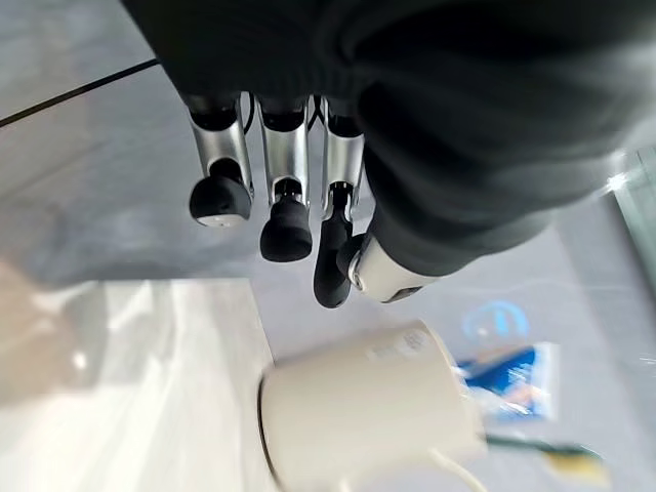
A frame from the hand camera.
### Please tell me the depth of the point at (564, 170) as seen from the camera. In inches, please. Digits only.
2.1

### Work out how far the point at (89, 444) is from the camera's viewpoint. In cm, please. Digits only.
9.3

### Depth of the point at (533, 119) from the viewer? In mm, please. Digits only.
46

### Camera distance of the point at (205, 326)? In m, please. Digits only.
0.181

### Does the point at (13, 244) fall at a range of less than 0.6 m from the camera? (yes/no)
yes

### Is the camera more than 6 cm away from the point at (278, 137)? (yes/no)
yes

